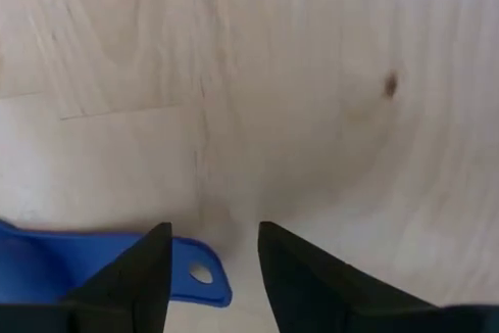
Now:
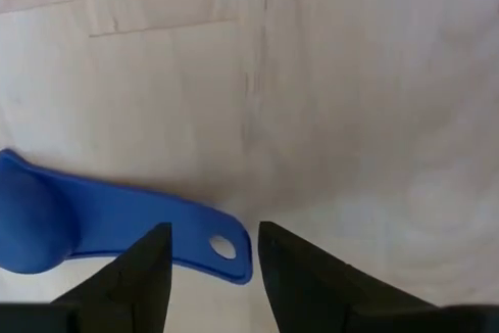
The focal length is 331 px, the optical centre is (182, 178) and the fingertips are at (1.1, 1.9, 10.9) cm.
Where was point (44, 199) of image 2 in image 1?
[36, 259]
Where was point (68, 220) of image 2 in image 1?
[61, 274]
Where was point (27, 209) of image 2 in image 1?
[22, 271]
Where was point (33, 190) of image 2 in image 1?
[25, 253]
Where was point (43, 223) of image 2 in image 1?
[38, 280]
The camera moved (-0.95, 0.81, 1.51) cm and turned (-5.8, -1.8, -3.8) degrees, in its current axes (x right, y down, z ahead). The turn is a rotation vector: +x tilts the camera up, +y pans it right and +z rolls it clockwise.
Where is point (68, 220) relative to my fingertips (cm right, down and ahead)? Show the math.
In image 1: (61, 274)
Lens distortion: too large to triangulate
Depth ≈ 13.6 cm
Right of the camera = (x − centre x) × depth ÷ focal length = (68 − 182) × 13.6 ÷ 331 = -4.7 cm
Down from the camera = (y − centre y) × depth ÷ focal length = (220 − 178) × 13.6 ÷ 331 = 1.7 cm
From the fingertips = (right, down, depth) − fingertips = (-4.7, 1.7, 13.6) − (1.1, 1.9, 10.9) = (-5.8, -0.2, 2.7) cm
Would closing now pinch that exact spot? no
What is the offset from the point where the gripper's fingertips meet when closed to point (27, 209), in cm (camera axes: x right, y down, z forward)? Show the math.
In image 1: (22, 271)
Lens distortion: small
With the camera's turn undone = (22, 271) rotated by (5.8, 1.8, 3.8) degrees = (33, 225)
Shift in y = 225 − 209 = 16 px
Pixels from centre = 225 − 178 = 47 px
Depth = (focal length × move down − pixels from centre × move ahead) ÷ shift = (331 × 0.81 − 47 × 1.51) ÷ 16 = (268.11 − 70.97) ÷ 16 = 197.14 ÷ 16 = 12.3 cm
Right of the camera = (x − centre x) × depth ÷ focal length = (27 − 182) × 12.3 ÷ 331 = -5.8 cm
Down from the camera = (y − centre y) × depth ÷ focal length = (209 − 178) × 12.3 ÷ 331 = 1.2 cm
From the fingertips = (right, down, depth) − fingertips = (-5.8, 1.2, 12.3) − (1.1, 1.9, 10.9) = (-6.9, -0.7, 1.4) cm
Would closing now pinch that exact spot? no
